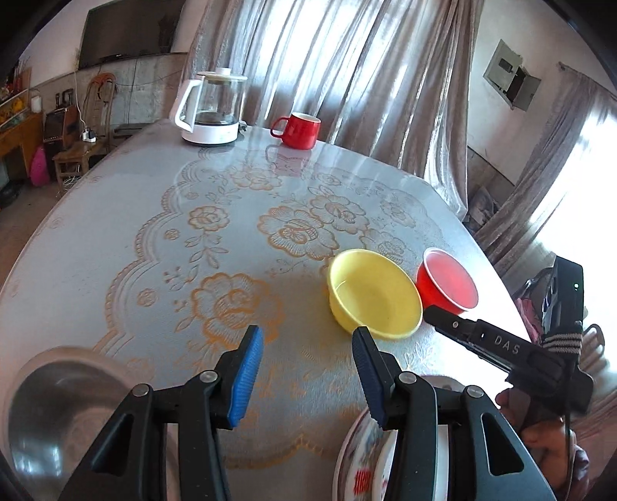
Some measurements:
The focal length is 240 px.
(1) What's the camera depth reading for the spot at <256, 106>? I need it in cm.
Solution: 134.1 cm or so.
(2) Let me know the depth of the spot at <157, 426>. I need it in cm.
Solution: About 5.5 cm from the camera.
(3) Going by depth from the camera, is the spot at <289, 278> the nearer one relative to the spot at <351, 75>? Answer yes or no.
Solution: Yes.
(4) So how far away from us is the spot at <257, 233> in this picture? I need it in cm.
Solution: I'd say 30.0 cm.
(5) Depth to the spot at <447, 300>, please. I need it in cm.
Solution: Roughly 25.5 cm from the viewpoint.
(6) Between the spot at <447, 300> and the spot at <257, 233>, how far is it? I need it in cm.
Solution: roughly 25.6 cm
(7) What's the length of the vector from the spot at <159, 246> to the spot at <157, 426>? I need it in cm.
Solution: I get 23.0 cm.
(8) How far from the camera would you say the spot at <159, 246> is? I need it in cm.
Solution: About 23.6 cm from the camera.
